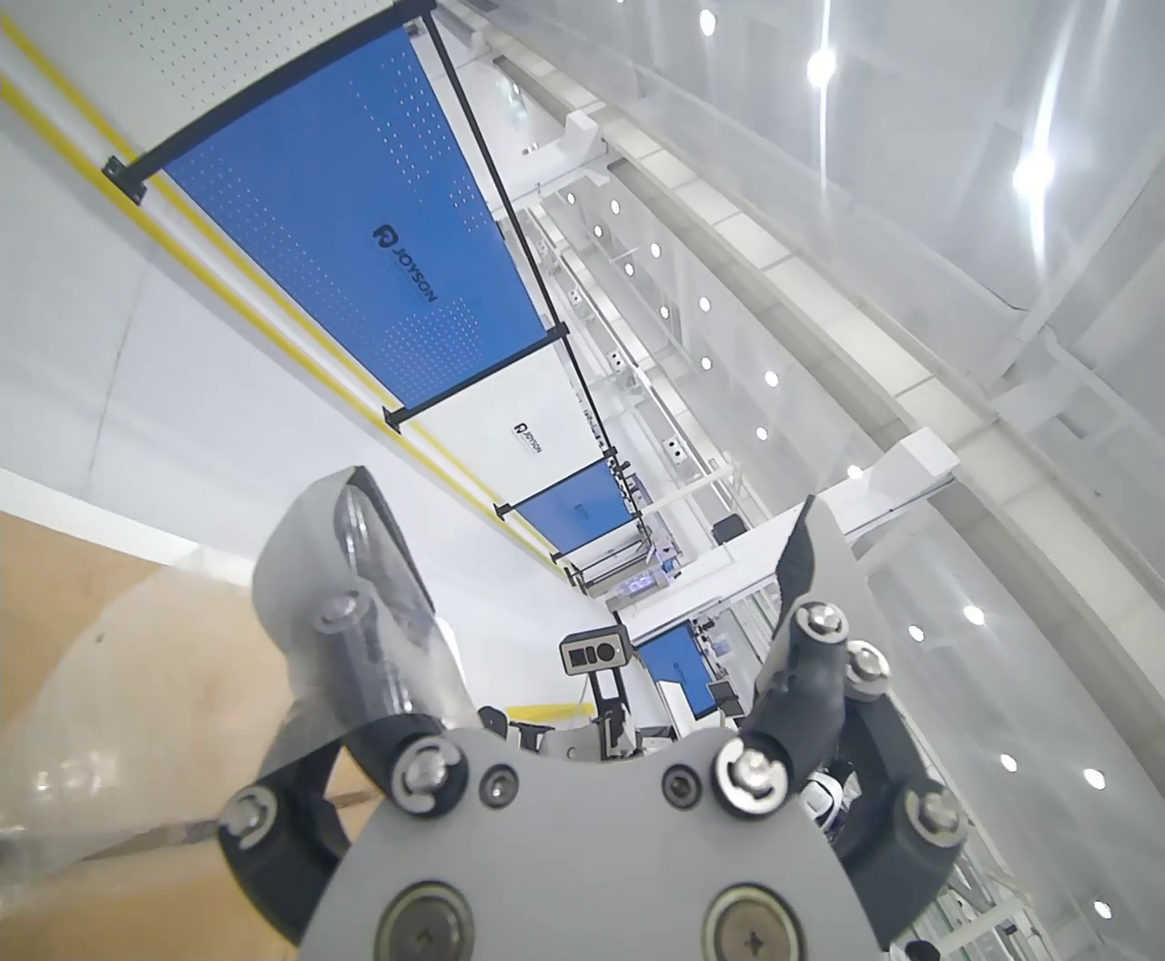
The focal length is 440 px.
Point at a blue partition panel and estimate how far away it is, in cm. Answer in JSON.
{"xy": [300, 200], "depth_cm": 159.3}
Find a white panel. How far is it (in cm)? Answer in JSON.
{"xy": [510, 409], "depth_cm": 287.5}
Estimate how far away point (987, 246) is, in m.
3.746
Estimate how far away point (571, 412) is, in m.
3.102
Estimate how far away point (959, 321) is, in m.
4.172
